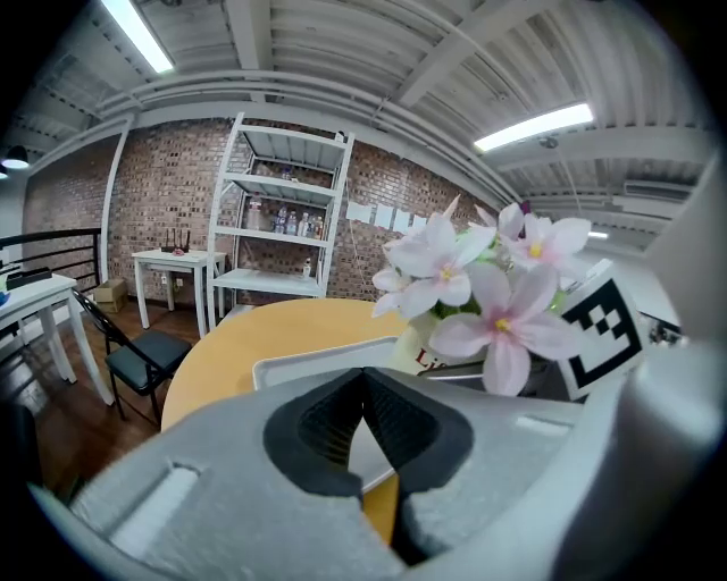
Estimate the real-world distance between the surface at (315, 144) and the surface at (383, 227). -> Just about 123 cm.
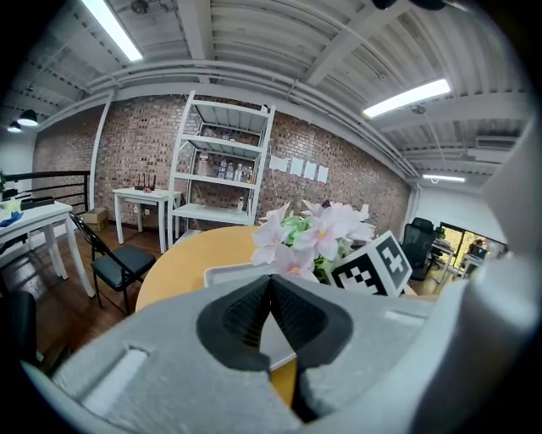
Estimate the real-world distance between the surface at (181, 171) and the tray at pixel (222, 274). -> Just about 198 cm.
